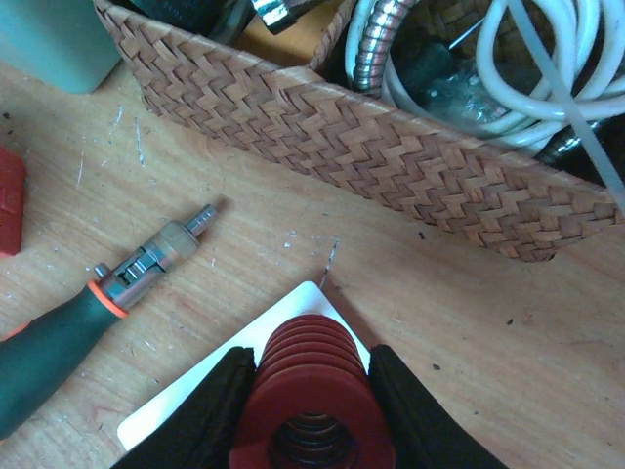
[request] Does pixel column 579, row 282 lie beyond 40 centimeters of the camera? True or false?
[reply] false
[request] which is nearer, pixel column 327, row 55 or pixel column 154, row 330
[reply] pixel column 327, row 55
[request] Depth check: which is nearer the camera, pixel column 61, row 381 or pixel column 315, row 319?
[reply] pixel column 315, row 319
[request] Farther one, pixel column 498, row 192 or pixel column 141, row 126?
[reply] pixel column 141, row 126
